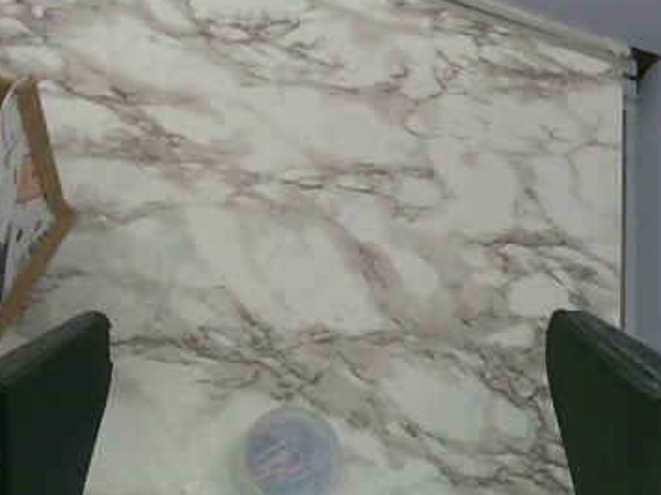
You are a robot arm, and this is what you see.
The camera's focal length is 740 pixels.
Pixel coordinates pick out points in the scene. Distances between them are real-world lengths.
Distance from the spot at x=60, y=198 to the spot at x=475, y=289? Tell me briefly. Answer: My estimate is 12.1 inches.
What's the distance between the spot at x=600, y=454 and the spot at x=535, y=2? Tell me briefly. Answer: That's roughly 26.4 inches.
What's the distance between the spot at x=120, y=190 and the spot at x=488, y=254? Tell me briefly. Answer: roughly 11.2 inches
